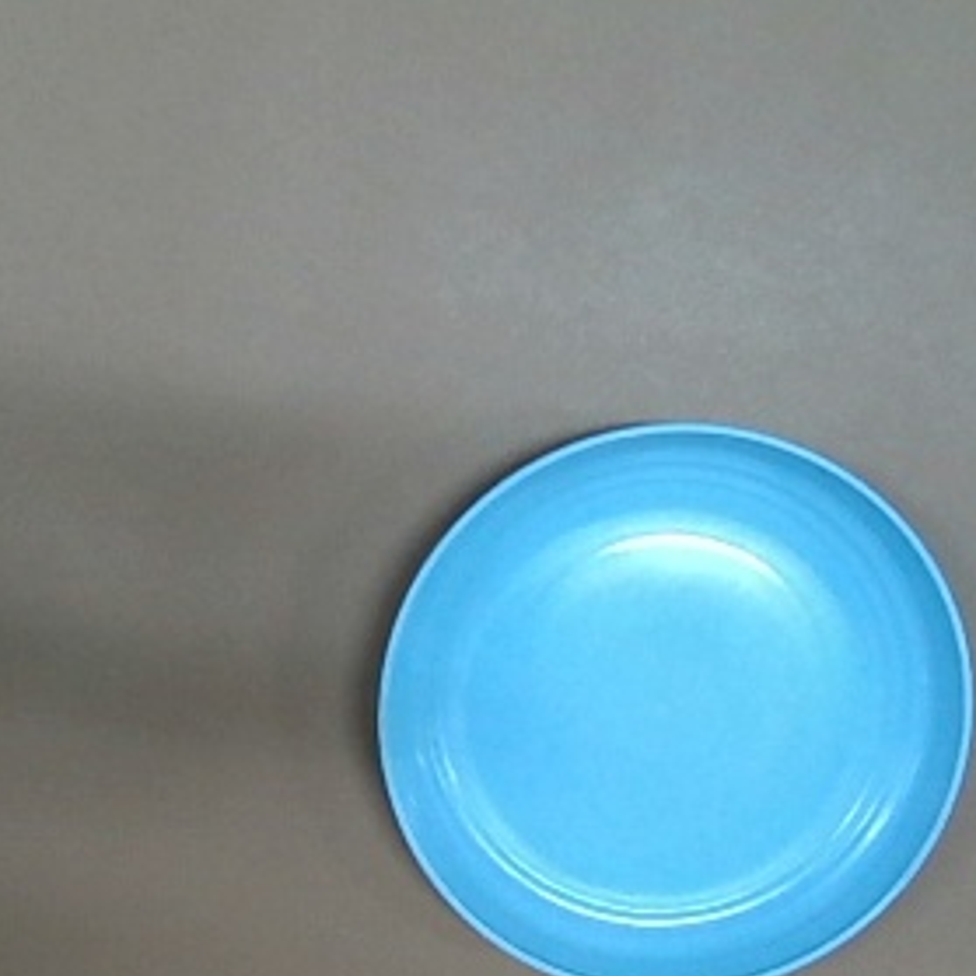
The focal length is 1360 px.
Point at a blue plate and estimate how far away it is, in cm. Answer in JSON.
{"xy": [680, 673], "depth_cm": 46.7}
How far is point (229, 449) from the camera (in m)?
0.460
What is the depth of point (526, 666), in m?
0.467
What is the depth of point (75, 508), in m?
0.464
